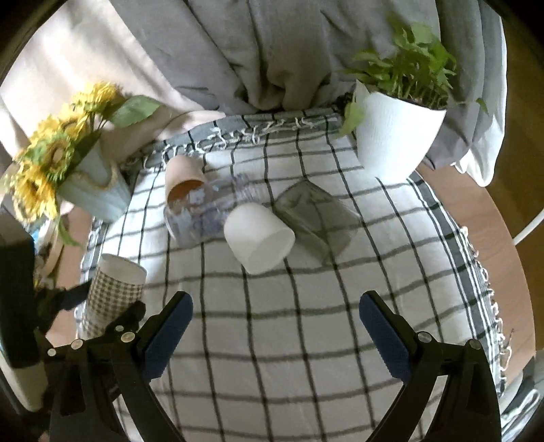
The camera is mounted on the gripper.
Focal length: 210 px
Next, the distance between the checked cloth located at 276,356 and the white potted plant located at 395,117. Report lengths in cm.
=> About 31.9 cm.
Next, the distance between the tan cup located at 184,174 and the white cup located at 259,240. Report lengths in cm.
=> About 16.4 cm.
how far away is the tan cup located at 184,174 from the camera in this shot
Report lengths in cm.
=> About 27.7 cm.
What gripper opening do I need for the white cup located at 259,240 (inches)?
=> About 3.3 in.
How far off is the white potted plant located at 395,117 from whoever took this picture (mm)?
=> About 199 mm.
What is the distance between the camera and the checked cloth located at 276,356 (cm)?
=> About 20.7 cm.
